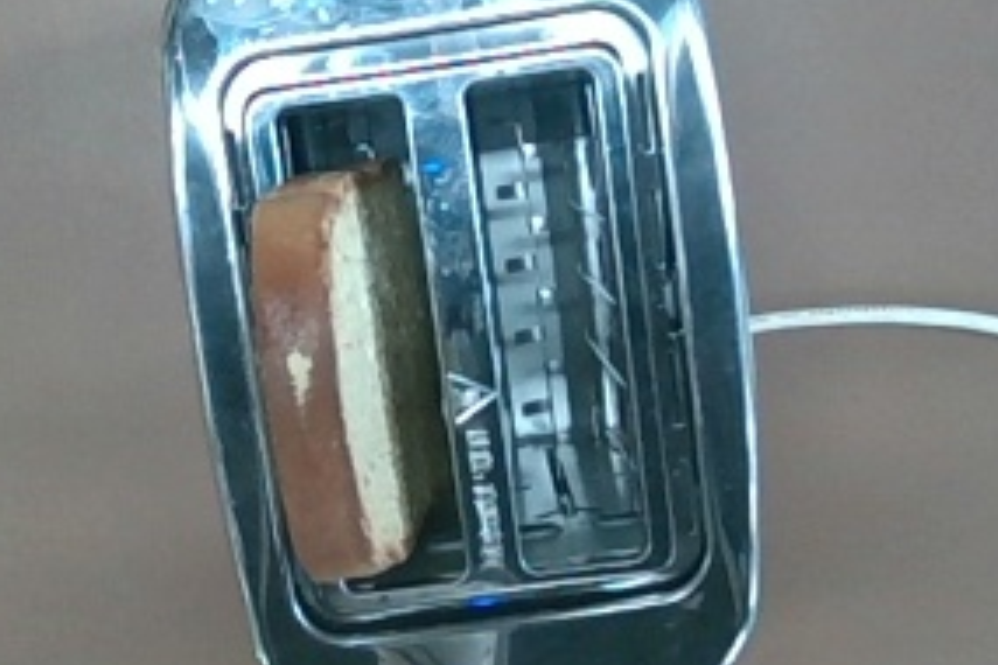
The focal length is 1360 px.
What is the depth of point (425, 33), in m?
0.366
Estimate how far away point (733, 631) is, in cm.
39.0
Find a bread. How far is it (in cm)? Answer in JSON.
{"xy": [341, 299], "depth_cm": 33.6}
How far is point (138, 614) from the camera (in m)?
0.582
